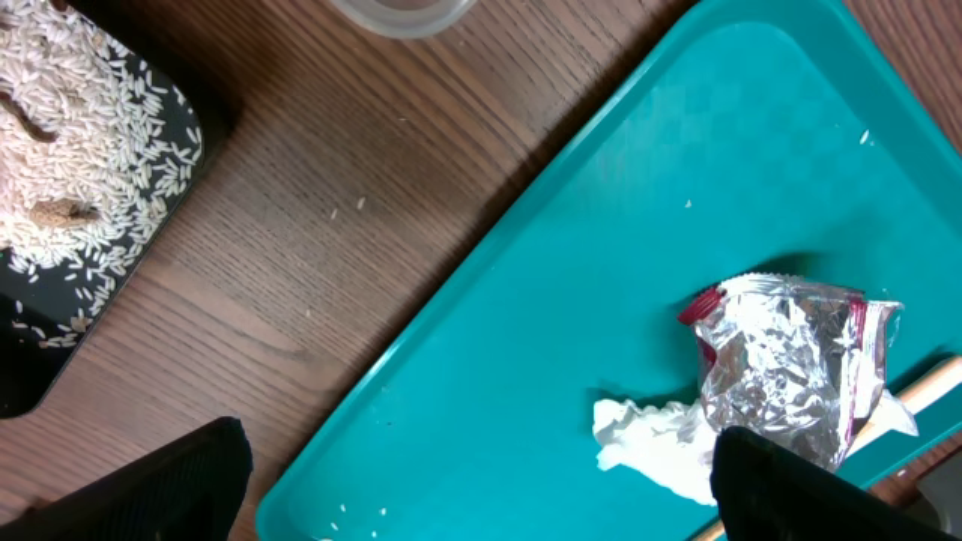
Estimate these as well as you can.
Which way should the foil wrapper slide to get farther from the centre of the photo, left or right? right
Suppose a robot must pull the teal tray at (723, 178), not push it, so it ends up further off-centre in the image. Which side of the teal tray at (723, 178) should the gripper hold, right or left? right
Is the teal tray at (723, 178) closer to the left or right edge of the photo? right
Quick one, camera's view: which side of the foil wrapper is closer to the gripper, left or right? left
